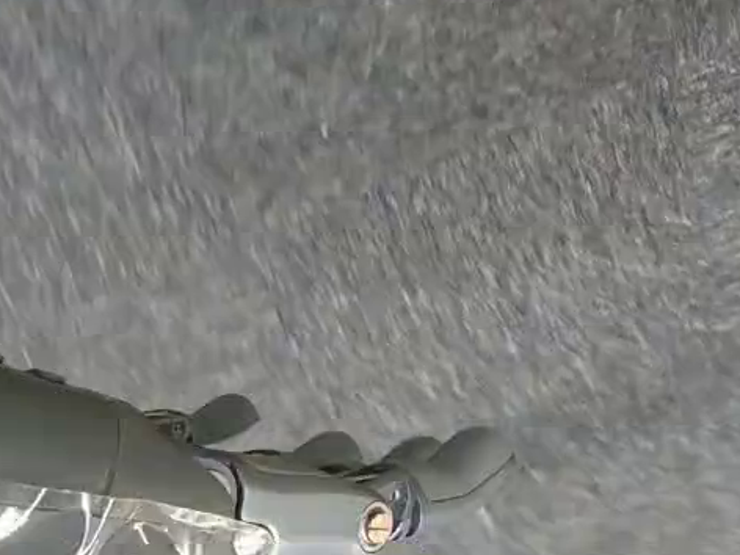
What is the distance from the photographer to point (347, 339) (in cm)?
68.6

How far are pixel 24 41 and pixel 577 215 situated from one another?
1.769ft

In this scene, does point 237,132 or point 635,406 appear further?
point 635,406

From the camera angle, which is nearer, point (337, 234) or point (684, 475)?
point (337, 234)

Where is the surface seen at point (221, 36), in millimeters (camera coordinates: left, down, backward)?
(129, -209, -579)

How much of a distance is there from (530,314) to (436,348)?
10.6 cm

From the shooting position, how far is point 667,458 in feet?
2.708

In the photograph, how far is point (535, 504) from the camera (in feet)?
2.627

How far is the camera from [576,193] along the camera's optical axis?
697mm

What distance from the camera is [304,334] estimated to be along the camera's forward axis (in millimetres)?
675

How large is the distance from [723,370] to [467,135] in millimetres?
428

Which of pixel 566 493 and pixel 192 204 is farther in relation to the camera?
pixel 566 493

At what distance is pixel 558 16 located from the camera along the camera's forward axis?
642 millimetres

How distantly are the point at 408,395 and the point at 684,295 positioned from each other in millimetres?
325

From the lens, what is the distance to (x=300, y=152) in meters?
0.622

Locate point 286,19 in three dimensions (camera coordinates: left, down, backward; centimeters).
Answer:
(7.4, -22.5, -58.7)

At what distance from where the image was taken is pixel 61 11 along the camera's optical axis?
1.781 ft

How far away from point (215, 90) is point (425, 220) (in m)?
0.233

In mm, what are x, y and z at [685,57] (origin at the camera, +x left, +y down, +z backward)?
(-311, -218, -684)

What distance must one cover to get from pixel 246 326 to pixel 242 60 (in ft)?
0.818

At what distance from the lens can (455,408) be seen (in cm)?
73.8
